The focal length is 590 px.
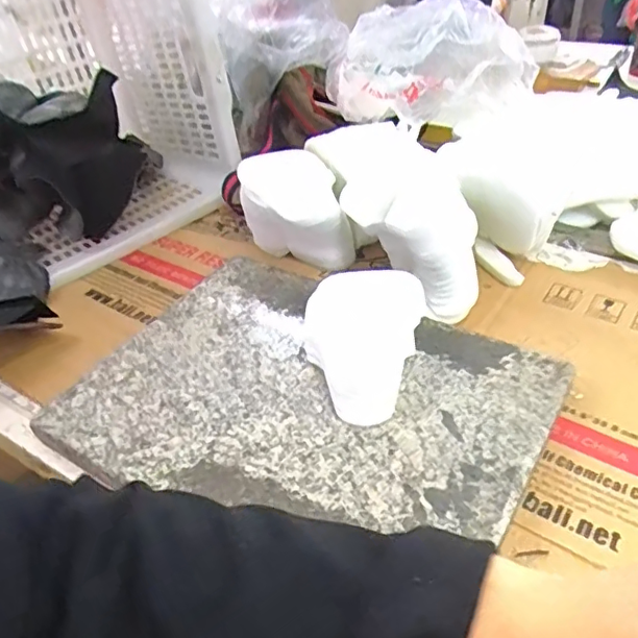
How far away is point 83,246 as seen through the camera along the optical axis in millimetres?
795

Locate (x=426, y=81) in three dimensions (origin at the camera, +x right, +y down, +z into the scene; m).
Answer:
(0.132, -0.289, 0.720)

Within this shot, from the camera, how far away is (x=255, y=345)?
587 mm

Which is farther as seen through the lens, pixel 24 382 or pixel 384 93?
pixel 384 93

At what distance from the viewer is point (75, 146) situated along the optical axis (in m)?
0.76

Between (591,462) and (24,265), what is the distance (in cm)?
64.0

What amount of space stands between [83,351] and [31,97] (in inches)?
15.91

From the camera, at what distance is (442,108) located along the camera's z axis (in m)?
0.70

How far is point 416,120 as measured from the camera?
0.72 meters

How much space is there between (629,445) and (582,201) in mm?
355

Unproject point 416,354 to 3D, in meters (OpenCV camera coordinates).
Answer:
(0.092, 0.034, 0.555)

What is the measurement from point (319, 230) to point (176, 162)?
36.6 cm

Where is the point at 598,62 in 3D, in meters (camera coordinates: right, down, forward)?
(0.549, -0.504, 1.156)

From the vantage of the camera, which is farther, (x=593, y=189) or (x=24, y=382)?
(x=593, y=189)

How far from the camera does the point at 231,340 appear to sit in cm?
59.8

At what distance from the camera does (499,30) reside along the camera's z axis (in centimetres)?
72.9

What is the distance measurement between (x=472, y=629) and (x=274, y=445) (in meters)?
0.28

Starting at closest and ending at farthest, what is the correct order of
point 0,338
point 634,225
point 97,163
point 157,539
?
1. point 157,539
2. point 0,338
3. point 634,225
4. point 97,163

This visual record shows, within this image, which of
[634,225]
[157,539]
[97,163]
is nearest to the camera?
[157,539]

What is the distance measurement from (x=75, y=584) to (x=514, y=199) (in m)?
0.60

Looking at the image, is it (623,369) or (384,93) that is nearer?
(623,369)

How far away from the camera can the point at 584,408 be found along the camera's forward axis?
20.47 inches

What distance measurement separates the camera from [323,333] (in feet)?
1.83
